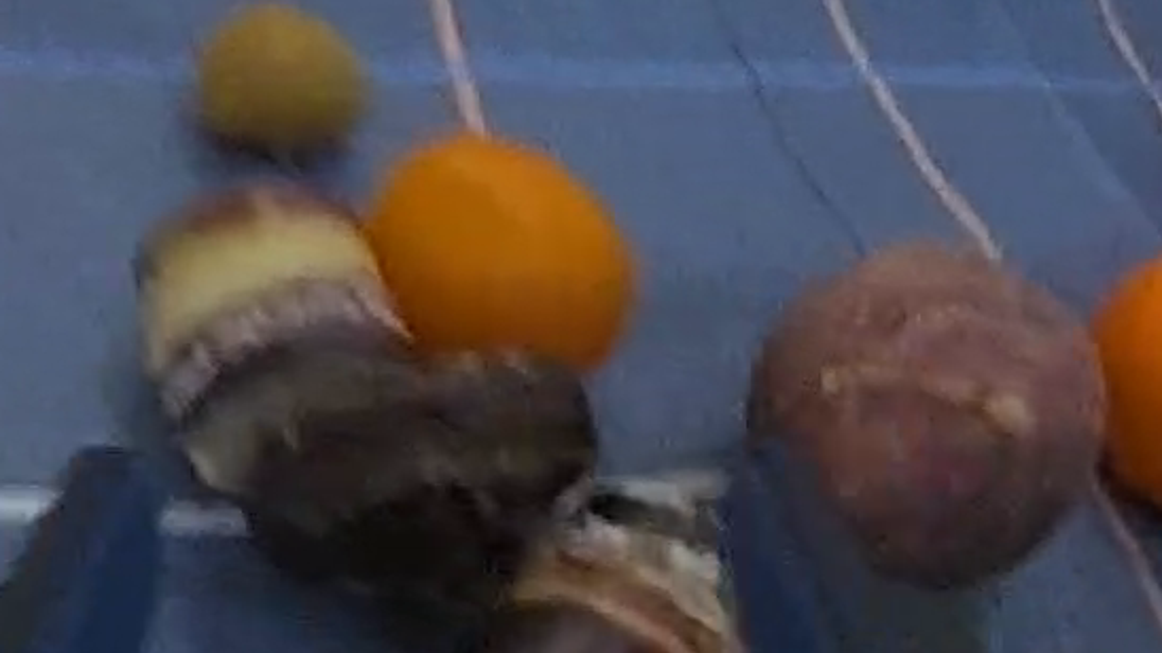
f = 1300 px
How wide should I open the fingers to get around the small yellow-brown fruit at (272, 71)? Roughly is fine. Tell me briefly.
I'd put it at 3 cm.
